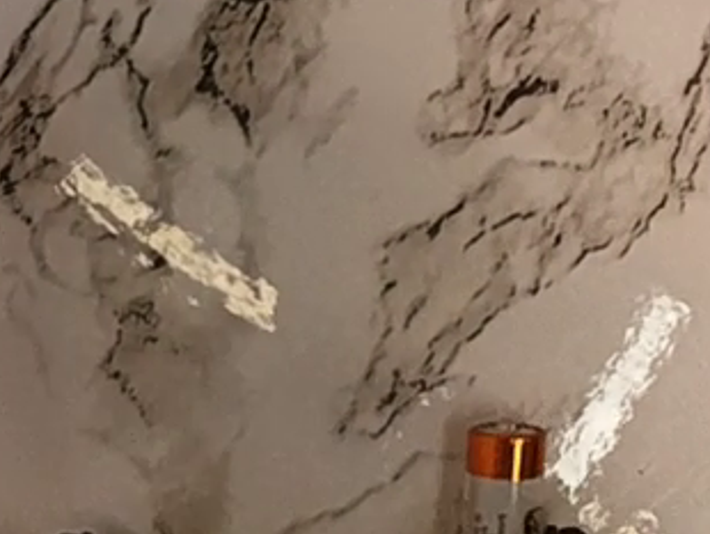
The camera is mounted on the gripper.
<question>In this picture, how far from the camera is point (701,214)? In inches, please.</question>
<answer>~4.1 inches</answer>
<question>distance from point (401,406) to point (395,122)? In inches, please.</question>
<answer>~1.5 inches</answer>
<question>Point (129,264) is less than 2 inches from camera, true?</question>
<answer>no</answer>
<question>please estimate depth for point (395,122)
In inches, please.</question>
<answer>~4.1 inches</answer>
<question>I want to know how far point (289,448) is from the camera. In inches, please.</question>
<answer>~4.0 inches</answer>
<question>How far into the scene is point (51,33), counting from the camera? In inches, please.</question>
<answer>~4.1 inches</answer>
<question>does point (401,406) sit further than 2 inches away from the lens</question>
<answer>yes</answer>
